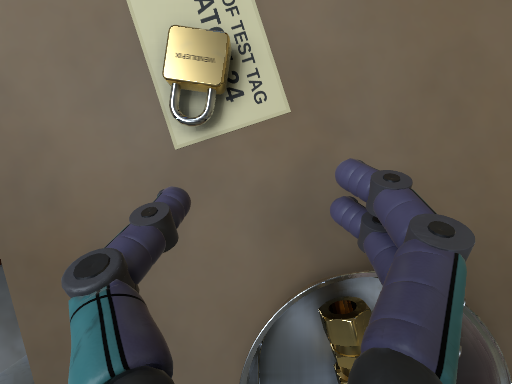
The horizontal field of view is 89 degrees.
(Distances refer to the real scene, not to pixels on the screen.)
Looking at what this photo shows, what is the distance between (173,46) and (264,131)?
0.260ft

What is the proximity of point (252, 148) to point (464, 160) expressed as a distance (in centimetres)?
14.8

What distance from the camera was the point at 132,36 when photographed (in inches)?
7.24

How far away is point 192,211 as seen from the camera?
0.184m

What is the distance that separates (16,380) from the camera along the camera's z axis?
1.387 ft

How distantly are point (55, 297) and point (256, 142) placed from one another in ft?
0.587

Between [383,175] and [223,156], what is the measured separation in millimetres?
126

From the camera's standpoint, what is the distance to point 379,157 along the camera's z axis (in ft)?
0.601

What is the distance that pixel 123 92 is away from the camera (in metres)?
0.184

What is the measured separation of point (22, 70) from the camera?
0.606 feet

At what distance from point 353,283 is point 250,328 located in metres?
0.078

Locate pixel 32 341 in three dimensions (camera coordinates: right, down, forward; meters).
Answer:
(-0.158, 0.106, 0.186)

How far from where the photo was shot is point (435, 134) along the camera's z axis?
18.3 cm

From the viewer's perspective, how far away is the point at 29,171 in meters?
0.185

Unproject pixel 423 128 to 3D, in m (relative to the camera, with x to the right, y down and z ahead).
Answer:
(0.117, -0.044, 0.183)

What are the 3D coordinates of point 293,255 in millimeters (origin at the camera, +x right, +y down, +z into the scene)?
(26, 44, 184)

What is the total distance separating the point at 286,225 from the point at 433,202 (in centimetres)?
10.4

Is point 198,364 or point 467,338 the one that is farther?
point 198,364

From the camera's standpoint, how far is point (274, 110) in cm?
18.3

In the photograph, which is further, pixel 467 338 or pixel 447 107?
pixel 447 107
